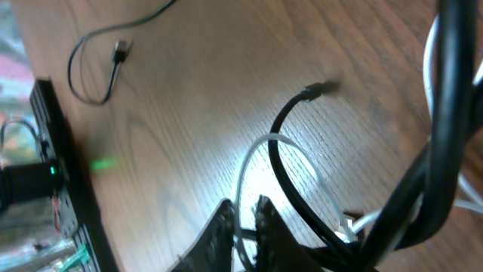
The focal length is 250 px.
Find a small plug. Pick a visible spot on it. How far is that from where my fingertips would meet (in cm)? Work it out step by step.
Where the fingertips would meet: at (238, 224), depth ≈ 9.5 cm
Small plug: at (121, 48), depth ≈ 31.8 cm
Ahead = object depth - fingertip depth = 31.8 - 9.5 = 22.3 cm
Right of the fingertips ≈ -15.3 cm
Down from the fingertips ≈ -14.7 cm
Total distance = √(ahead² + right² + down²) = √(22.3² + (-15.3)² + (-14.7)²) = 30.8 cm
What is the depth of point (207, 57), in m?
0.240
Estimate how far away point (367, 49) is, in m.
0.161
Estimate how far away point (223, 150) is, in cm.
23.2
